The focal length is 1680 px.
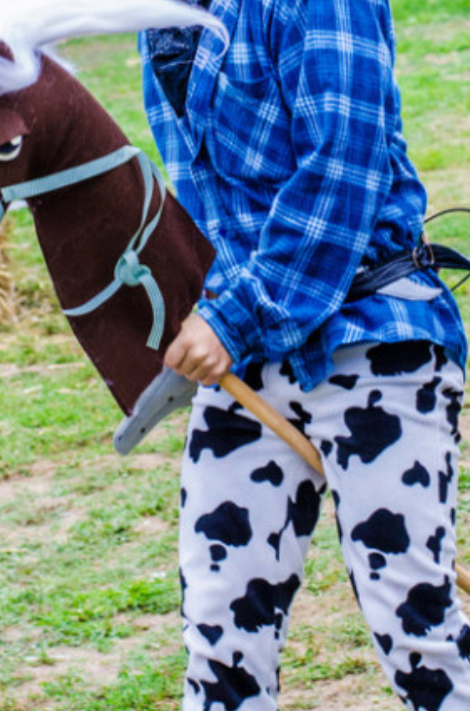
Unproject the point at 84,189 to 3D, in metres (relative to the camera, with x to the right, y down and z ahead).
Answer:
(-0.25, -0.28, 2.83)

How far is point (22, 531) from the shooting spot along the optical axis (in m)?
5.06

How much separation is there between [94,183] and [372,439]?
25.6 inches

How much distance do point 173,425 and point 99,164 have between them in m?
2.91

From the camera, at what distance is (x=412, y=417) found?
265cm

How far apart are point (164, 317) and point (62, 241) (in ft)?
0.73

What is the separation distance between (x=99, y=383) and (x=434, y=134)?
323 cm

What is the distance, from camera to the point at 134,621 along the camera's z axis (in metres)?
4.35

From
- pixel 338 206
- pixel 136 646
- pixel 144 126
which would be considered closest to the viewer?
pixel 338 206

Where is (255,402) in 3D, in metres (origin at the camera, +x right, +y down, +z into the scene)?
(0.03, 0.07, 2.67)

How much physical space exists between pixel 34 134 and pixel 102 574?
7.10 feet

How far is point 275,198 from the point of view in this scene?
2.63 m

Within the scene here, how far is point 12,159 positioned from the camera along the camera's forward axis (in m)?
2.68

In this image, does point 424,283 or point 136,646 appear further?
point 136,646

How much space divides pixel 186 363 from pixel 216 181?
1.09 ft

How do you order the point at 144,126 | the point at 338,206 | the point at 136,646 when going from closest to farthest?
the point at 338,206, the point at 136,646, the point at 144,126

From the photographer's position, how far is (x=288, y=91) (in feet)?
8.50

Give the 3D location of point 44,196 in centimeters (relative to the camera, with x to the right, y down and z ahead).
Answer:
(-32, -27, 283)

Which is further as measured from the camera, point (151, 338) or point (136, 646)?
point (136, 646)

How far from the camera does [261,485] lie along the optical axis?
2726mm

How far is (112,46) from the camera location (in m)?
3.72

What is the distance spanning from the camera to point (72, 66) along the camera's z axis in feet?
9.66

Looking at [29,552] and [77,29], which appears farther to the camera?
[29,552]
